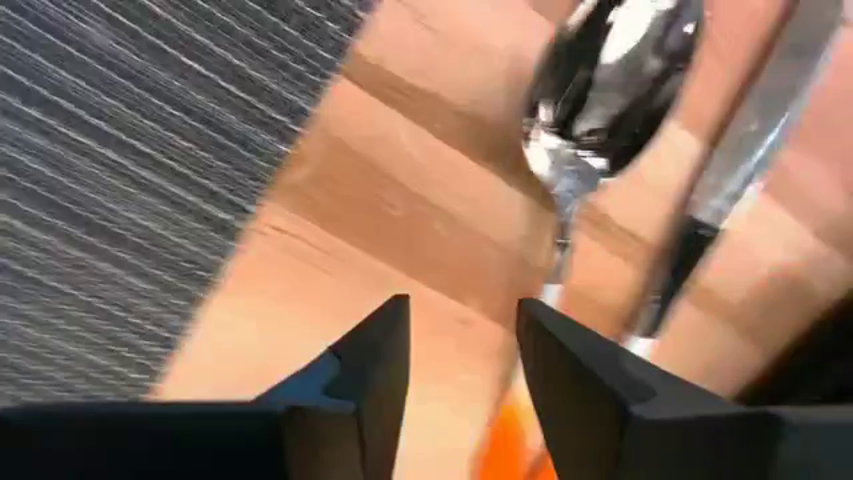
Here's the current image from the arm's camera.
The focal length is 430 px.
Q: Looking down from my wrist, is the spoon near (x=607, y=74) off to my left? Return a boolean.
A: False
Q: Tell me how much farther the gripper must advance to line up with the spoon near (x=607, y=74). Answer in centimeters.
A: Close to 2.4 cm.
